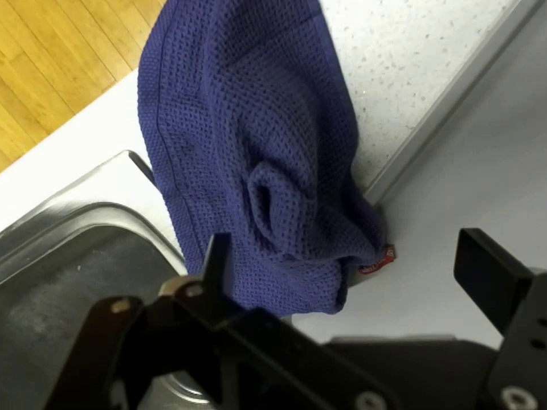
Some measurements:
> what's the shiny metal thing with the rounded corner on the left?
it looks like a stainless steel sink.
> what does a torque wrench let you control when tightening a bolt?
how much torque is applied
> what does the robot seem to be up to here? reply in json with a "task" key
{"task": "handling or picking up a towel by the sink"}
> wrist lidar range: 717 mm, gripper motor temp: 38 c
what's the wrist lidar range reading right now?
the wrist lidar is reading 717 mm.
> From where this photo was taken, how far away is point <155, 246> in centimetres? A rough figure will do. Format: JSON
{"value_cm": 37}
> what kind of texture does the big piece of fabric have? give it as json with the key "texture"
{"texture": "waffle weave"}
